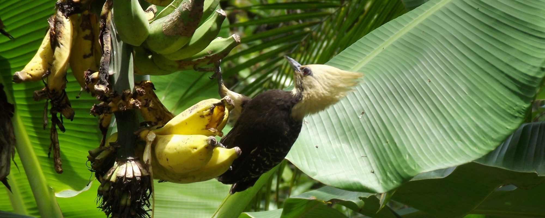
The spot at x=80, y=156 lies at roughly 121.8 cm from the camera.
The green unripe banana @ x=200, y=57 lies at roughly 89.1 cm from the camera.
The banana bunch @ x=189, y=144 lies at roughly 77.7 cm from the camera.
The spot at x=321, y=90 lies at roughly 104.7 cm from the camera.
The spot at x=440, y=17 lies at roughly 114.1 cm from the camera.
